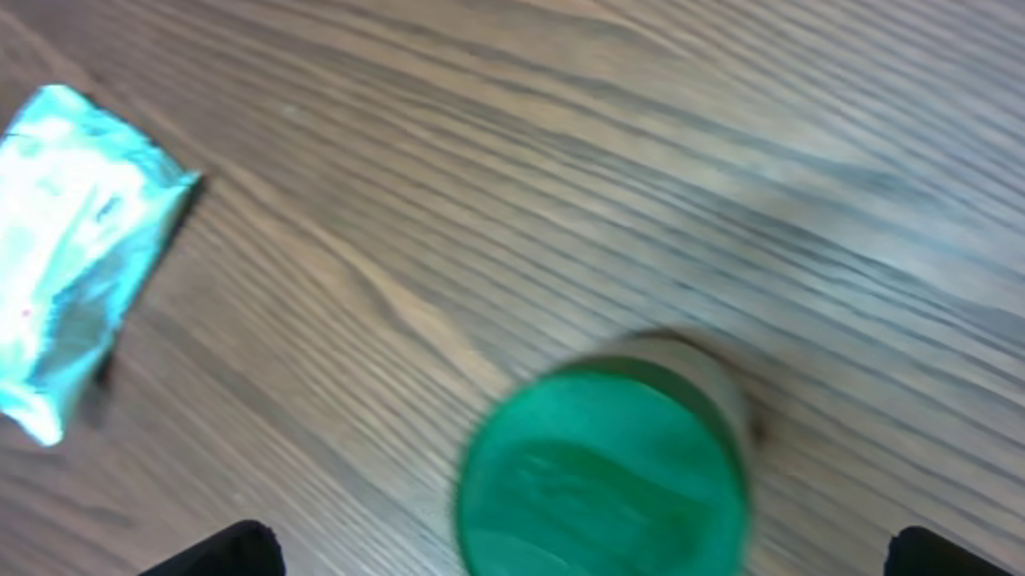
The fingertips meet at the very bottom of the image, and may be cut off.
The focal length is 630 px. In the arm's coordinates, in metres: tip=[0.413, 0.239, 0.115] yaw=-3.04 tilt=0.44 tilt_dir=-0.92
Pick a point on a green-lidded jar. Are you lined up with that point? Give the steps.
Green-lidded jar: at (603, 499)
Going straight down, the gripper lands at: (629, 482)
Error right in the image ≈ -0.005 m
Error up in the image ≈ -0.004 m
Image right, in the arm's axes = (cos(yaw), sin(yaw)) = (cos(-3.04), sin(-3.04)) = (-0.995, -0.101)
Image up, in the arm's axes = (-sin(yaw), cos(yaw)) = (0.101, -0.995)
Move = error right × image right + error up × image up = -0.005 × (-0.995, -0.101) + (-0.004) × (0.101, -0.995) = (0.005, 0.004) m
New position = tip + move = (0.413, 0.239) + (0.005, 0.004) = (0.418, 0.243) m
Distance to move = √(0.005² + 0.004²) = 0.006 m
Lined up (within 0.02 m)? 0.006 < 0.02, so yes
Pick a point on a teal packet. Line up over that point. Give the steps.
Teal packet: at (82, 189)
Going straight down, the gripper lands at: (629, 482)
Error right in the image ≈ -0.234 m
Error up in the image ≈ 0.078 m
Image right, in the arm's axes = (cos(yaw), sin(yaw)) = (cos(-3.04), sin(-3.04)) = (-0.995, -0.101)
Image up, in the arm's axes = (-sin(yaw), cos(yaw)) = (0.101, -0.995)
Move = error right × image right + error up × image up = -0.234 × (-0.995, -0.101) + 0.078 × (0.101, -0.995) = (0.241, -0.054) m
New position = tip + move = (0.413, 0.239) + (0.241, -0.054) = (0.654, 0.185) m
Distance to move = √(0.241² + (-0.054)²) = 0.247 m
Lined up to begin with (within 0.02 m)? 0.247 ≥ 0.02, so no
